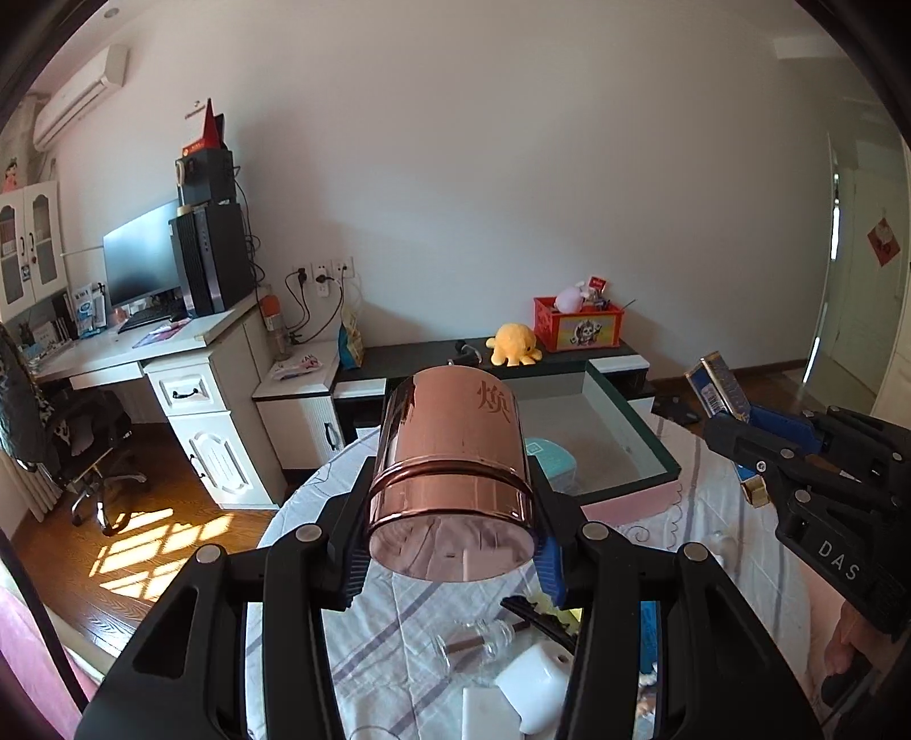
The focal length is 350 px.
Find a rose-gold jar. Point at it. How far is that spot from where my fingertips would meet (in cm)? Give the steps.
Where the fingertips would meet: pixel (447, 466), depth ≈ 13.1 cm
Rose-gold jar: pixel (450, 492), depth ≈ 7.1 cm
Forward = object depth - fingertip depth = 7.1 - 13.1 = -6.0 cm
Right of the fingertips ≈ 0.1 cm
Down from the fingertips ≈ -1.0 cm
Total distance = √(forward² + right² + down²) = √((-6.0)² + 0.1² + (-1.0)²) = 6.1 cm
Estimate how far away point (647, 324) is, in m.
1.526
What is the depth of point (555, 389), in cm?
47.2
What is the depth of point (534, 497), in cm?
8.6
